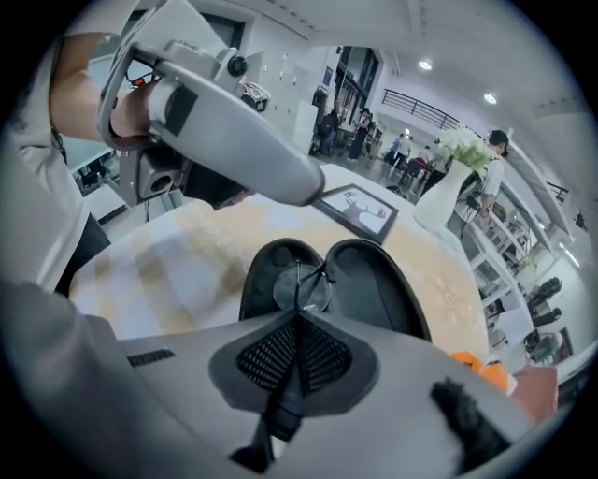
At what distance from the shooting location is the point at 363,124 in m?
2.352

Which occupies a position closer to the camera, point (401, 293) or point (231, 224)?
point (401, 293)

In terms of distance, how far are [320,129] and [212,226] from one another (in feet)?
9.835

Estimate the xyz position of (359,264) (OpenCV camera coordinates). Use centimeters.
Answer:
(6.1, 2.7, 15.0)

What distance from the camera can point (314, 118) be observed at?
6.290ft

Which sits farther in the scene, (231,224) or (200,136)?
(231,224)

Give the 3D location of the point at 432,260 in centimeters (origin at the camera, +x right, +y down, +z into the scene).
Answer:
(26.0, 4.2, 22.4)

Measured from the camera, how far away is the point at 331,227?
0.220 meters

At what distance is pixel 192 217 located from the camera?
0.169 metres

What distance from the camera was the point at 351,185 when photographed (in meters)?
0.352

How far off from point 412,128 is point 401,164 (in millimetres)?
1090

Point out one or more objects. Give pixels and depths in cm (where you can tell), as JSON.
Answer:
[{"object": "open case", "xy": [374, 290], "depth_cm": 13.3}, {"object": "glasses", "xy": [301, 287]}]

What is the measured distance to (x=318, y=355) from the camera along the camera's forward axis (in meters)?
0.080

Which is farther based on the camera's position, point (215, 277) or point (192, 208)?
point (192, 208)

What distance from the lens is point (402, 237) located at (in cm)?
25.3

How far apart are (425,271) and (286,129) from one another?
2.383 metres

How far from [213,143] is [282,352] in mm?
127

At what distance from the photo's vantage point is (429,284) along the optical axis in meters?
0.177
